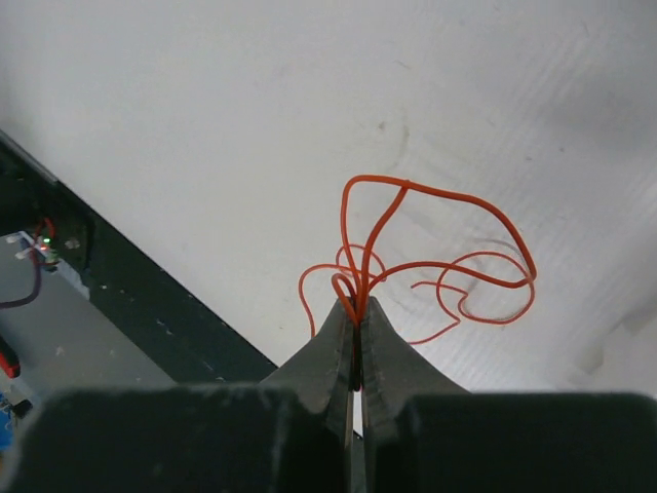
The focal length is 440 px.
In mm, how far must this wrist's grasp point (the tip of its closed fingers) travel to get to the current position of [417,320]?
158

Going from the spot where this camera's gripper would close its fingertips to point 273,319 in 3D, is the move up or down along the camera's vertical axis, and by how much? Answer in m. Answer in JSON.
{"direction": "down", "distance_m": 0.042}

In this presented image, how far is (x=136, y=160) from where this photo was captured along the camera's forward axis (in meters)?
0.40

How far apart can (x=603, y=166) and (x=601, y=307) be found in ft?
0.25

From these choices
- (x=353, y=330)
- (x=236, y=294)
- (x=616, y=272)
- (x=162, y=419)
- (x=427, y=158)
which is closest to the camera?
(x=162, y=419)

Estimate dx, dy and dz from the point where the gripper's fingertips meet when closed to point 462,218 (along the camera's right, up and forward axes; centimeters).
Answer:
(6.8, 3.6, 10.5)

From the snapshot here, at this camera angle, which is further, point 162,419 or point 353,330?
point 353,330

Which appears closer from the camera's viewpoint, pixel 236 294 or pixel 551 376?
pixel 551 376

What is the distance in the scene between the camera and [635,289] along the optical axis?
8.44 inches

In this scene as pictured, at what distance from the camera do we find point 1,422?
1176mm

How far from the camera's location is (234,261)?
37.5 centimetres

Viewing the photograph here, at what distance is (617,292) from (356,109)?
0.18 m

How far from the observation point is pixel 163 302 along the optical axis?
0.46 metres

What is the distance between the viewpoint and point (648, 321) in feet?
0.71

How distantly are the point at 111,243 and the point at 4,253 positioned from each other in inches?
9.98

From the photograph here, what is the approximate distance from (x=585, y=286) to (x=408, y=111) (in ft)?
0.45

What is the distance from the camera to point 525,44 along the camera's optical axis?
0.21m

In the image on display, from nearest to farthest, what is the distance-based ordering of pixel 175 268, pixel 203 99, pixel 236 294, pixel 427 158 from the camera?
pixel 427 158, pixel 203 99, pixel 236 294, pixel 175 268

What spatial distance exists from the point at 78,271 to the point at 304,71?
393mm

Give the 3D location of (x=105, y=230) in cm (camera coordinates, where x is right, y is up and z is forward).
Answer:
(-22.7, 1.6, 46.9)

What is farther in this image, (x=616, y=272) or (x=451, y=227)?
(x=451, y=227)

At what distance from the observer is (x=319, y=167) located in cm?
29.6

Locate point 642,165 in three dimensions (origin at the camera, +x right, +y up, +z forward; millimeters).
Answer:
(147, 38, 196)

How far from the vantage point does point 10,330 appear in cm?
72.0

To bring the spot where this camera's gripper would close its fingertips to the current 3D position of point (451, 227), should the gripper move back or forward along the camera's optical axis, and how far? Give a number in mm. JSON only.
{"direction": "forward", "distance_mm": 111}

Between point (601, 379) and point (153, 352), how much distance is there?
1.439ft

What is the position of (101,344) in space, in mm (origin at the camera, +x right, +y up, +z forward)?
(-280, -122, 567)
